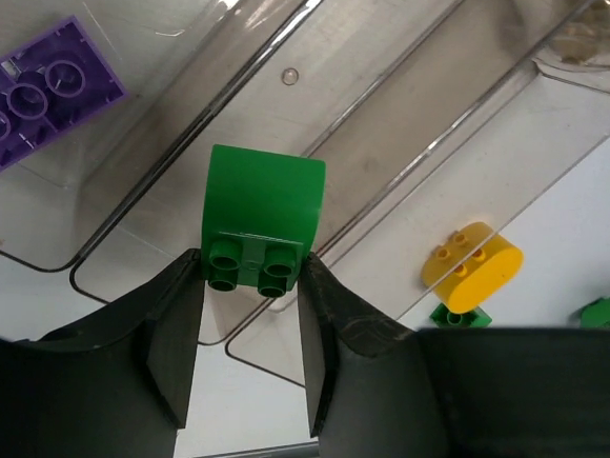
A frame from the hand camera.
If things can only be pushed leftward in the camera's view, which of the purple lego near (x=49, y=85) or the green lego near (x=263, y=204) should be pushed to widen the gap between them?
A) the green lego
B) the purple lego
B

If the camera pans steadily, which direction, right or left, keeps the purple lego near (x=49, y=85) in view the longest?
A) right
B) left
B

